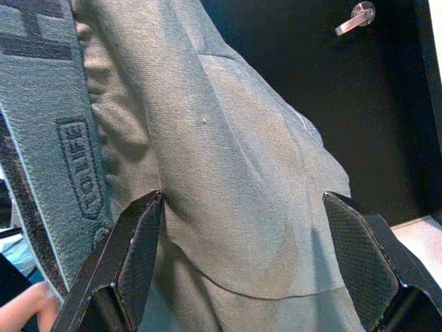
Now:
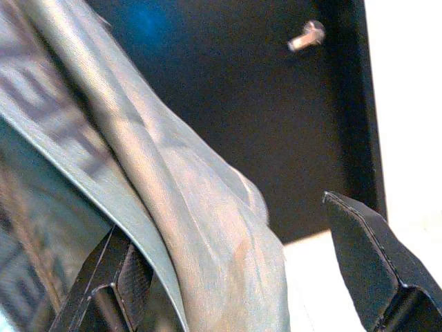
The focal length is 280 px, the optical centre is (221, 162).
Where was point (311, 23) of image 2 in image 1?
[359, 4]
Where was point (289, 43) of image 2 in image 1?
[336, 29]
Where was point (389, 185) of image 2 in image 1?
out of view
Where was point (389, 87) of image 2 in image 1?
out of view
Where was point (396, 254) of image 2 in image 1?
on the gripper
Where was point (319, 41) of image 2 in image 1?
[369, 22]
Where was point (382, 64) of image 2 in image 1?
out of view
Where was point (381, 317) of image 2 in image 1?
on the gripper
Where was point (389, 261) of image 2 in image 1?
on the gripper
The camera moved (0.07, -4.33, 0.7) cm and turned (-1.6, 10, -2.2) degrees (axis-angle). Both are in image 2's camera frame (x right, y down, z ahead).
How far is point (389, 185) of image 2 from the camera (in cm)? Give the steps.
Same point in image 1: out of view, so can't triangulate
Depth by eye ≈ 95.4 cm
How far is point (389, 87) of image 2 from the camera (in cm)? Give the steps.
Same point in image 1: out of view, so can't triangulate
Depth by eye ≈ 84.5 cm
